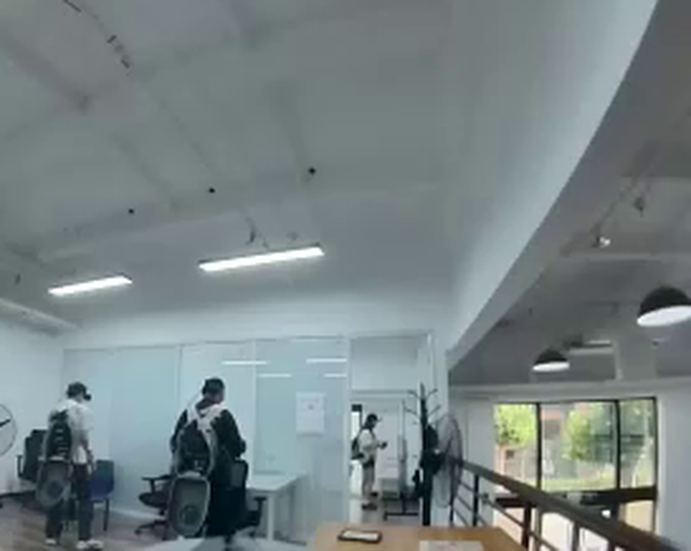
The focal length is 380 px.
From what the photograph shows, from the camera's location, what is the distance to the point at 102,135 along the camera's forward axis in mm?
2888

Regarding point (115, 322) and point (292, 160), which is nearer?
point (292, 160)

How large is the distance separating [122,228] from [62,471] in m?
2.876

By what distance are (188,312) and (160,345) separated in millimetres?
594

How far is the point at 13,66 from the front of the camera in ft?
6.836

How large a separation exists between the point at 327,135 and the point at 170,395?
3.566 meters

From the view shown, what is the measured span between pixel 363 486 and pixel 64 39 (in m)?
6.840

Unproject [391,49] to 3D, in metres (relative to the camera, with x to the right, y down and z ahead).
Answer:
(0.370, -1.598, 2.665)

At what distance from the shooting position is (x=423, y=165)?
12.654ft

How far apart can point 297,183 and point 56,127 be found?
2.334 m

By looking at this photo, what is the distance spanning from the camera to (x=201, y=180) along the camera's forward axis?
3.755 meters

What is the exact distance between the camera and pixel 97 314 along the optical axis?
4.915m

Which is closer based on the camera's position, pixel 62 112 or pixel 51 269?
pixel 62 112

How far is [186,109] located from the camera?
2.913 m

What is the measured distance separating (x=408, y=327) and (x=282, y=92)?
2795mm

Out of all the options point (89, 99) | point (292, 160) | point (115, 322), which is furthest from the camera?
point (115, 322)

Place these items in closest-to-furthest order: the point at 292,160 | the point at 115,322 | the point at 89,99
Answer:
the point at 89,99 → the point at 292,160 → the point at 115,322

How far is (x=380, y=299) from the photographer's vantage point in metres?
4.598

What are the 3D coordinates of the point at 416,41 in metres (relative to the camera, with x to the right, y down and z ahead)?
(0.540, -1.626, 2.616)

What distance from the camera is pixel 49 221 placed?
12.651ft

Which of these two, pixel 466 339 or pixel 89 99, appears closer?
pixel 89 99

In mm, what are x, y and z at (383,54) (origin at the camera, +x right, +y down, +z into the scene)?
(318, -1577, 2696)

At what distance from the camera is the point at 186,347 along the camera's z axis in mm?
4562
